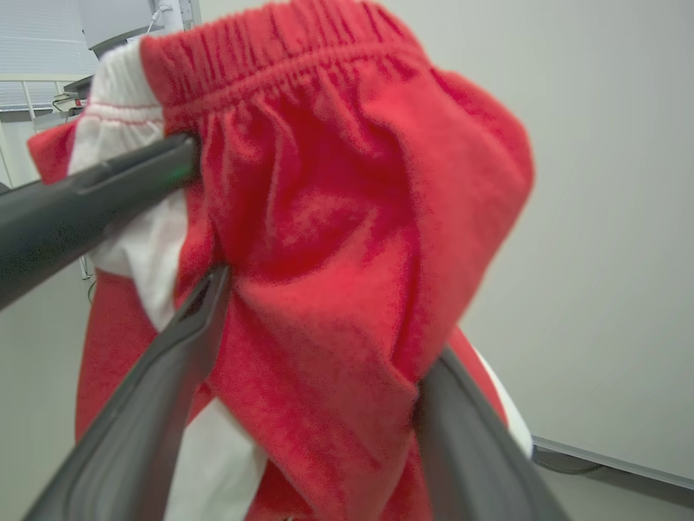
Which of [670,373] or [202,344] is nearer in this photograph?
[202,344]

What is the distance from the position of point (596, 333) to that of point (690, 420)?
7.43 inches

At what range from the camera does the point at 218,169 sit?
0.083 meters

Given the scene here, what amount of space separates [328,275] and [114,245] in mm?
56

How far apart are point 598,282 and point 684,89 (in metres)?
0.266

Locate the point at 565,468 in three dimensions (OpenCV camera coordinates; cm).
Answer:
(41.9, 40.1, 71.8)

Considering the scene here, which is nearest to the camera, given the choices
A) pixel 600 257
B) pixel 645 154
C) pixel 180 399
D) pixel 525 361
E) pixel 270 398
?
pixel 180 399

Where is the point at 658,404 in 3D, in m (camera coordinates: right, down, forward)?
(0.479, 0.223, 0.584)

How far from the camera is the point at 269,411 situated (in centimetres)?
9.9

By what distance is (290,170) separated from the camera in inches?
3.14

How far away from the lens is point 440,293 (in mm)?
75

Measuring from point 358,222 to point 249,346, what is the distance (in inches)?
1.84

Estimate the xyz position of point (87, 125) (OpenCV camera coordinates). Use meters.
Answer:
(-0.066, -0.035, 0.083)

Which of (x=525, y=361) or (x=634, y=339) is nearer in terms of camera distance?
(x=634, y=339)

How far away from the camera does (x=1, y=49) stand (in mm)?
1644

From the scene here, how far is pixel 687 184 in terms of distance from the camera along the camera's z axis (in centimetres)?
47.8

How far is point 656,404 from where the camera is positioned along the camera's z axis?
0.585 m

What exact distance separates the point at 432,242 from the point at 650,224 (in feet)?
1.923

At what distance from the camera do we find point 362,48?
7.3 centimetres

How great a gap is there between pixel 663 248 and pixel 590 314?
0.432 feet

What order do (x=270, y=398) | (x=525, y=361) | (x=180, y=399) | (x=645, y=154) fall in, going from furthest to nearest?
(x=525, y=361), (x=645, y=154), (x=270, y=398), (x=180, y=399)

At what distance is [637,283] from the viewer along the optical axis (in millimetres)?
542

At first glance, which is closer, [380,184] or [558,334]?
[380,184]
